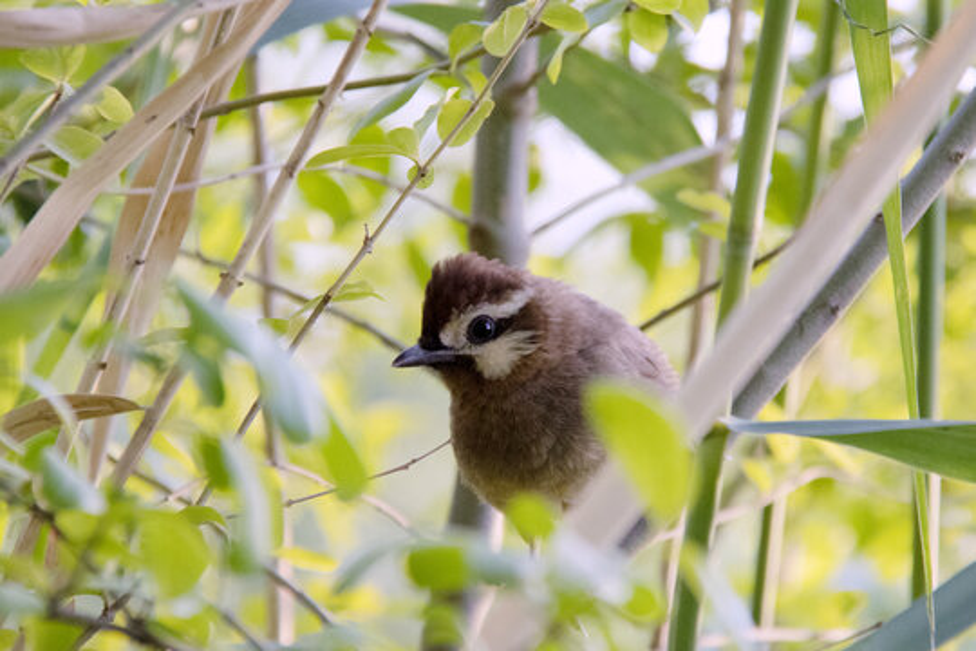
### What would you say the width of the small brown bird at 523,373 is? Reply in plain English.
Something like 8.4 cm.

### What's the depth of the small brown bird at 523,373 in this frame? Reply in plain English.
About 58.8 cm from the camera.

